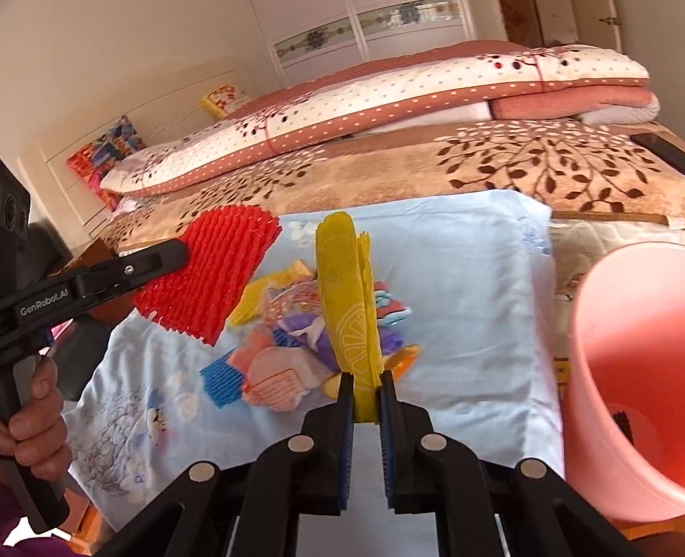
Relative to the camera, the blue cloth at [464, 313] sits at a depth of 24.4 cm.
The range from the camera to the yellow wrapper at [348, 308] is 12.5 cm.
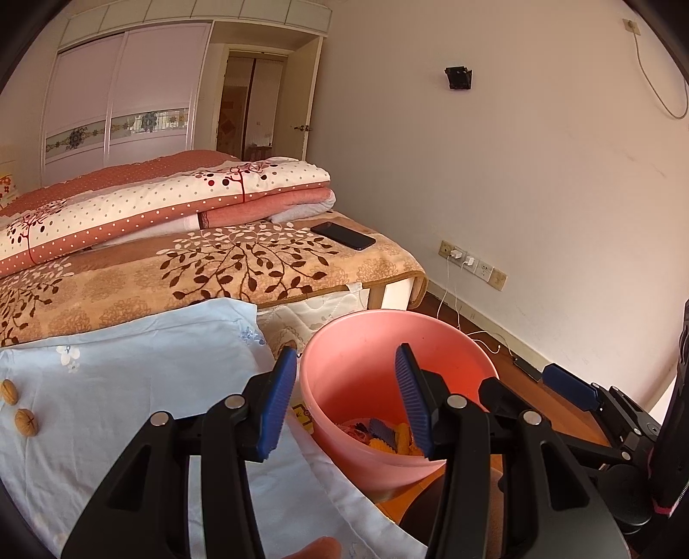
Relative to the camera, the leaf-patterned blanket at [215, 267] sits at a depth of 43.9 cm.
The range from the camera to the spot at pixel [424, 342] is 36.0 cm.
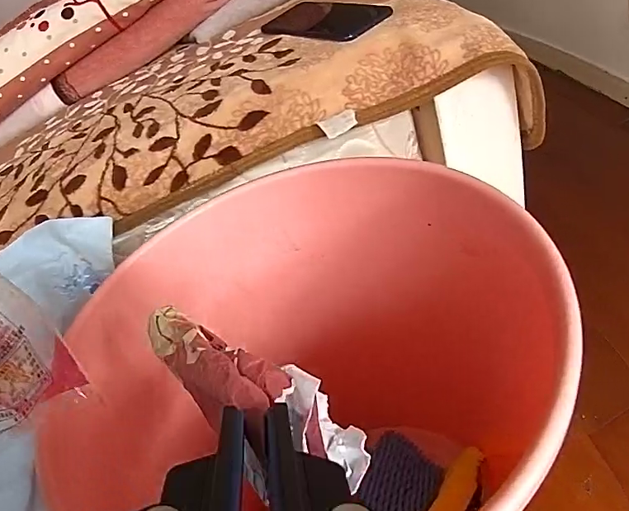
Relative to the camera, the pink bin at [385, 271] sits at a depth of 28.6 cm.
The range from the camera to the dark red crumpled wrapper at [215, 365] is 14.6 cm.
